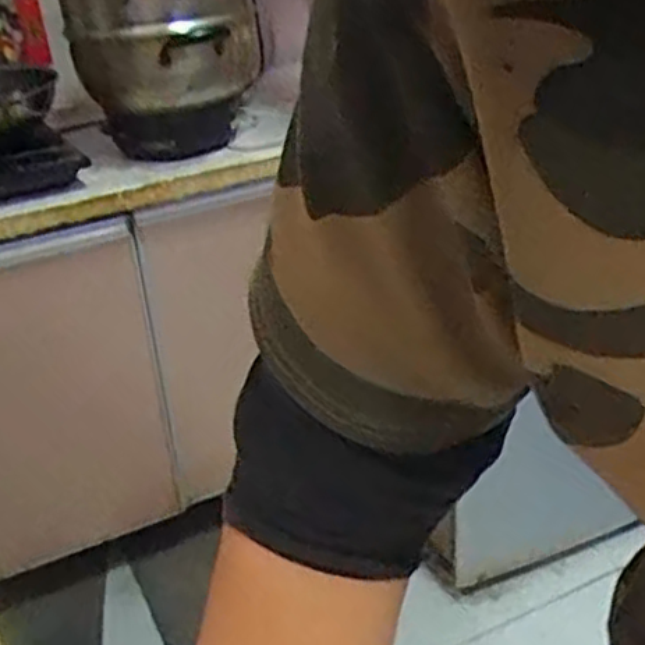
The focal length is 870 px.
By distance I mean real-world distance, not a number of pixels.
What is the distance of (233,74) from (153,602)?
0.91 m

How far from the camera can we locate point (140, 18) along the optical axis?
1.25 meters

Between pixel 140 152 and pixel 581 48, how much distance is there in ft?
3.85

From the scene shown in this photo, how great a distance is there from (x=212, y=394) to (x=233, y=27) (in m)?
0.65

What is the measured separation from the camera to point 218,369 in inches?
62.35

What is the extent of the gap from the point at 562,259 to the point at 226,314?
4.489ft

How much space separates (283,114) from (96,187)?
0.41 m

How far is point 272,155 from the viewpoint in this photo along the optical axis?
148.0 cm

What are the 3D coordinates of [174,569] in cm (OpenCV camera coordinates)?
(-26.7, 44.6, 157.9)

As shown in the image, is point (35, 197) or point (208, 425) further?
point (208, 425)

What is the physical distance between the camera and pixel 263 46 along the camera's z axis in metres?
1.51

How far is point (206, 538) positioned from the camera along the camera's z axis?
5.366 feet

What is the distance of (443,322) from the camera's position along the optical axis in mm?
253

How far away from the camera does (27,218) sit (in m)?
1.22

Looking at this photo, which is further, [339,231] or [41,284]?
[41,284]

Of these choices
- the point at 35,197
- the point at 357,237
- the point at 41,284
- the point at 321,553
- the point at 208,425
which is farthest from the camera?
the point at 208,425

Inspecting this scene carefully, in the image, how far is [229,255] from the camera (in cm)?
149.4

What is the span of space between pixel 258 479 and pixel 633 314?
18.4 cm

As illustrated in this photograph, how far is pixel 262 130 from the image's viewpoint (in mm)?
1484

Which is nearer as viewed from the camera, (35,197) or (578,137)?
(578,137)

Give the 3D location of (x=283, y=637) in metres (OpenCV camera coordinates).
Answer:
(-0.015, 0.120, 0.332)

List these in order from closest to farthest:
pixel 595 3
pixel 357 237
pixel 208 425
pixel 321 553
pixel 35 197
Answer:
pixel 595 3, pixel 357 237, pixel 321 553, pixel 35 197, pixel 208 425

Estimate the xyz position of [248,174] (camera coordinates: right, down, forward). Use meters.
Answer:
(-0.121, -0.242, 1.416)
